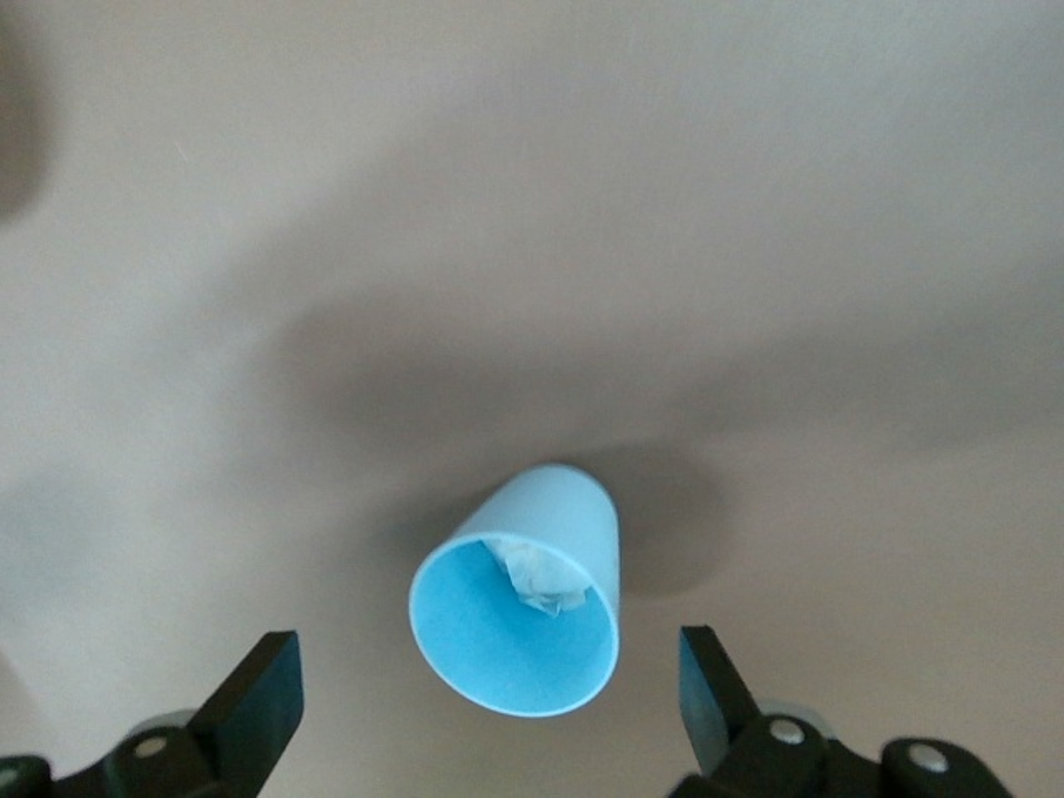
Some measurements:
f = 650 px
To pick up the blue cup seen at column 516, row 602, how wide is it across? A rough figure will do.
7 cm.

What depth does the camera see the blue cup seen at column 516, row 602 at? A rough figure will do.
26 cm.

